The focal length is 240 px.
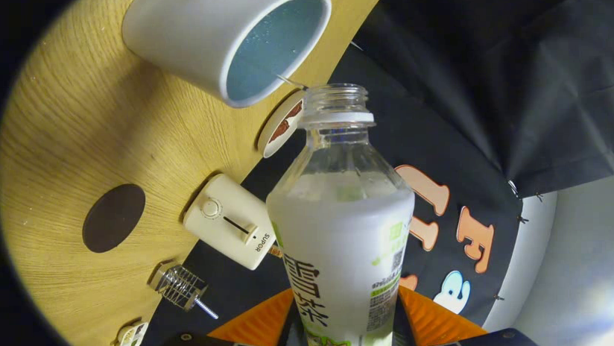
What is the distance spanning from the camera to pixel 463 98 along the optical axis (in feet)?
3.084

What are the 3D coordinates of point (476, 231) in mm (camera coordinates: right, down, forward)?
(794, 316, 926)

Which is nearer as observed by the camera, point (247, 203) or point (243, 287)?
point (247, 203)

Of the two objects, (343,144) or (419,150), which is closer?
(343,144)

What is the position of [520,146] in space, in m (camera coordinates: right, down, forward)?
(1.170, -0.196, 0.972)

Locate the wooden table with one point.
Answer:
[82, 124]

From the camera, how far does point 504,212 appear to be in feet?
3.532

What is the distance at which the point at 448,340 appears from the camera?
61 millimetres

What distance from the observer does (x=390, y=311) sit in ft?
0.308

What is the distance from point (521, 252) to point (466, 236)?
737 millimetres

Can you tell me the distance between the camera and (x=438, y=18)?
687 mm

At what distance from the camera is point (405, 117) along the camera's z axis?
0.987 metres

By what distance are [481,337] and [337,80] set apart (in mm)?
1026

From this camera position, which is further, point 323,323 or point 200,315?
point 200,315

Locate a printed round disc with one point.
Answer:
(281, 124)

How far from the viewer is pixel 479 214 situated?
97.2cm

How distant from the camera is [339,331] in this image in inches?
3.52

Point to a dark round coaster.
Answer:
[113,218]

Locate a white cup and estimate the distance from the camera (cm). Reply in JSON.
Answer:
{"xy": [223, 31], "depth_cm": 5.3}

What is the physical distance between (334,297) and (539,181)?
1.782 m

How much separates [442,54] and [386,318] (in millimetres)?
1129
